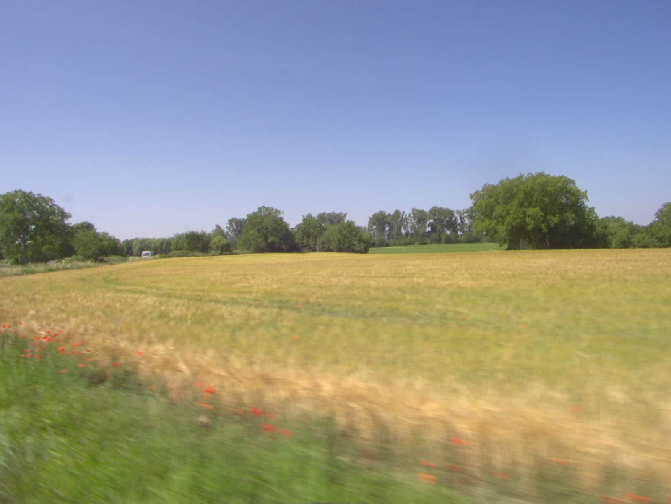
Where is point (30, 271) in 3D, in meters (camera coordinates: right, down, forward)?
(-31.88, 1.99, 41.93)

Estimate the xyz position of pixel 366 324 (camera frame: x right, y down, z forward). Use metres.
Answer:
(0.69, 1.56, 9.16)

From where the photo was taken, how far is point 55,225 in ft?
214

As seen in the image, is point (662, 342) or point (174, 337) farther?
point (662, 342)

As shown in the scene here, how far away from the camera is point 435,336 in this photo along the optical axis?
761 cm

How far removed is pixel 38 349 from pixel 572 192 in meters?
91.3

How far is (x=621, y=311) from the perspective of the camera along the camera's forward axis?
9.88 m

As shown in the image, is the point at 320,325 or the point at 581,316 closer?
the point at 320,325

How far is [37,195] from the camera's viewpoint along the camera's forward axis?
64.7 metres

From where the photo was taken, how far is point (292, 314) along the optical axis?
1085cm

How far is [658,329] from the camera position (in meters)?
7.98

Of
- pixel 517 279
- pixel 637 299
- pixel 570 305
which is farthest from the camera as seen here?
pixel 517 279

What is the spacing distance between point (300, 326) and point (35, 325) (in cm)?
517

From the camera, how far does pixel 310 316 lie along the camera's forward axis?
10324 mm

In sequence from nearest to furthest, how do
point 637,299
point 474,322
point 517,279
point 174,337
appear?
point 174,337 → point 474,322 → point 637,299 → point 517,279

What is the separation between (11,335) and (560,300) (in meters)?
13.3

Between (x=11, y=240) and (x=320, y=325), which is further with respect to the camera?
(x=11, y=240)

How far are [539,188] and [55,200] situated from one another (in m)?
85.7

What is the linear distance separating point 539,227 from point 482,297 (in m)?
75.5

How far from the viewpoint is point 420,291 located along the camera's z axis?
46.4ft

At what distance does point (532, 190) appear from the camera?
80.5 m

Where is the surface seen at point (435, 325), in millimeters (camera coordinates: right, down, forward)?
(2200, 1575, 9168)

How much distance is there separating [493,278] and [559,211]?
7261 cm
